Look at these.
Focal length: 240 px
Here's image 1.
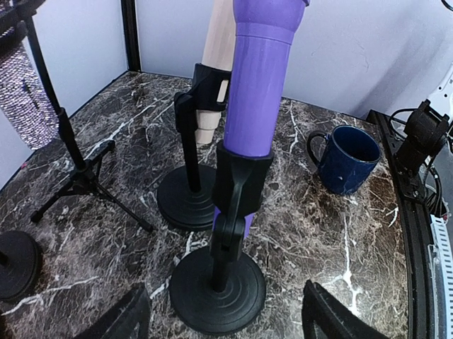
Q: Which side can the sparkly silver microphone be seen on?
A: left
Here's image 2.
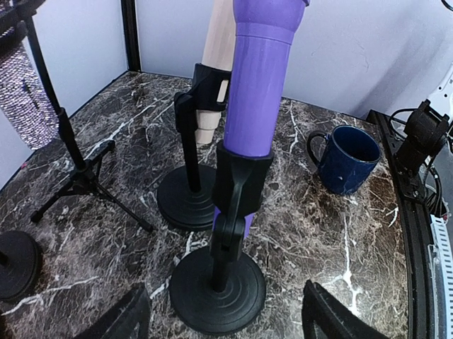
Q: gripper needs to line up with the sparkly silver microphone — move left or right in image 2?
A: left
